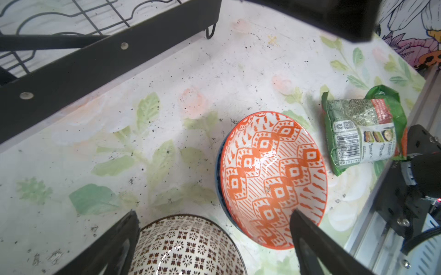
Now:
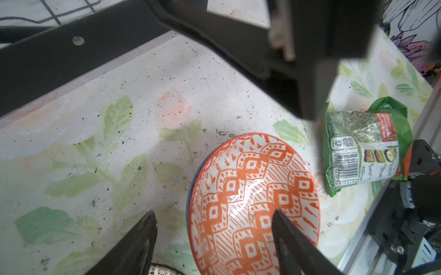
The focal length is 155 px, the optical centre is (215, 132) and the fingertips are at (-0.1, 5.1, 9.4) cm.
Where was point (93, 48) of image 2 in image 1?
[132, 52]
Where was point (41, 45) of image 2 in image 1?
[99, 50]
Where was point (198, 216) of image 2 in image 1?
[223, 184]
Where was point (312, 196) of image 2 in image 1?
[319, 164]
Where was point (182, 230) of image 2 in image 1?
[206, 205]
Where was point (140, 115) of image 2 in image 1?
[166, 108]
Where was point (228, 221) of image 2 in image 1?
[247, 192]
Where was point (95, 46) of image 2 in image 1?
[133, 51]
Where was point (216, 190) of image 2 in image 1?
[236, 165]
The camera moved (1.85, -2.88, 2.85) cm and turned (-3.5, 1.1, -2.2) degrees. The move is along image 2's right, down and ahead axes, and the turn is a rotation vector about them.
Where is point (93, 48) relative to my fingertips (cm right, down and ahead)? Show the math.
Same point in image 1: (132, 52)
Lens distortion: small
With the camera's turn undone = (132, 52) rotated by (3.5, -1.1, 2.2) degrees = (129, 35)
Shift in x = 129 − 93 = 36 px
Pixels from centre = 129 − 215 = -86 px
Depth = (focal length × move right − pixels from centre × move ahead) / shift = (155 × 1.85 − (-86) × 2.85) / 36 = (286.75 − (-245.1)) / 36 = 531.85 / 36 = 14.8 cm
Right of the camera ≈ -11.6 cm
Down from the camera ≈ -7.5 cm
From the fingertips = (right, down, depth) − fingertips = (-11.6, -7.5, 14.8) − (-0.1, 5.1, 9.4) = (-11.5, -12.6, 5.4) cm
Would closing now pinch that exact spot? no
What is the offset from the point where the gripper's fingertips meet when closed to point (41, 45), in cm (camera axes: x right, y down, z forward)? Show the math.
Same point in image 1: (99, 50)
Lens distortion: small
With the camera's turn undone = (99, 50) rotated by (3.5, -1.1, 2.2) degrees = (94, 31)
Shift in x = 94 − 41 = 53 px
Pixels from centre = 94 − 215 = -121 px
Depth = (focal length × move right − pixels from centre × move ahead) / shift = (155 × 1.85 − (-121) × 2.85) / 53 = (286.75 − (-344.85)) / 53 = 631.6 / 53 = 11.9 cm
Right of the camera ≈ -13.4 cm
Down from the camera ≈ -6.3 cm
From the fingertips = (right, down, depth) − fingertips = (-13.4, -6.3, 11.9) − (-0.1, 5.1, 9.4) = (-13.3, -11.4, 2.5) cm
Would closing now pinch that exact spot? no
